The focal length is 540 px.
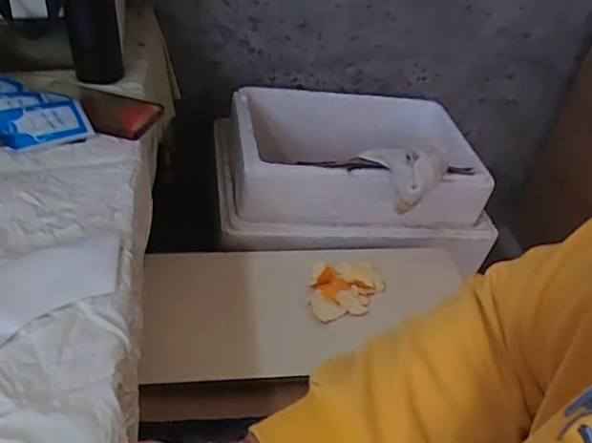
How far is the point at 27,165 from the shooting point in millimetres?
575

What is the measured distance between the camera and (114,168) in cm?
57.9

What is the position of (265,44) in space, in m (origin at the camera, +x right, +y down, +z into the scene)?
(-0.053, -0.315, 0.959)

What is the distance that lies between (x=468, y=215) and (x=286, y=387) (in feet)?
1.522

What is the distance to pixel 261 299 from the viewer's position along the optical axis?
2.543 ft

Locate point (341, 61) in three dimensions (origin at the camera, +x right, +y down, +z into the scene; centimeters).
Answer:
(8.4, -29.7, 100.3)

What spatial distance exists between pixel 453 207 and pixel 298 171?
0.288m

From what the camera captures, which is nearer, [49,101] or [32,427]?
[32,427]

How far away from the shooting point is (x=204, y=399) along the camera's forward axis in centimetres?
65.7

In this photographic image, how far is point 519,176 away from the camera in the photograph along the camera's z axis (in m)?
1.250

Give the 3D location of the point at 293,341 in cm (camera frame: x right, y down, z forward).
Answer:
(-0.3, 16.4, 73.7)

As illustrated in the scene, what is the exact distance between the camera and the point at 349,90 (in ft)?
3.505

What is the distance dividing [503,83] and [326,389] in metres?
0.974

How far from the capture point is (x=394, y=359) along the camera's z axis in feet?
1.061

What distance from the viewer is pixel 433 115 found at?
3.511 feet

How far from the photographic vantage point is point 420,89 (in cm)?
109.6

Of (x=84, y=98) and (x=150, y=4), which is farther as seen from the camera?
(x=150, y=4)

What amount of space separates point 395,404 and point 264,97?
0.778 metres

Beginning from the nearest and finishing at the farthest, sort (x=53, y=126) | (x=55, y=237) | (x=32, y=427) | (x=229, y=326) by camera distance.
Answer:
1. (x=32, y=427)
2. (x=55, y=237)
3. (x=53, y=126)
4. (x=229, y=326)

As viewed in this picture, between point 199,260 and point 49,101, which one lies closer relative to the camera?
point 49,101

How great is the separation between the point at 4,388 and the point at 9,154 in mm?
284

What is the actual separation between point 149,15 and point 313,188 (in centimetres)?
40.4

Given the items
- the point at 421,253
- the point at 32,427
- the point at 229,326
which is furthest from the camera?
the point at 421,253
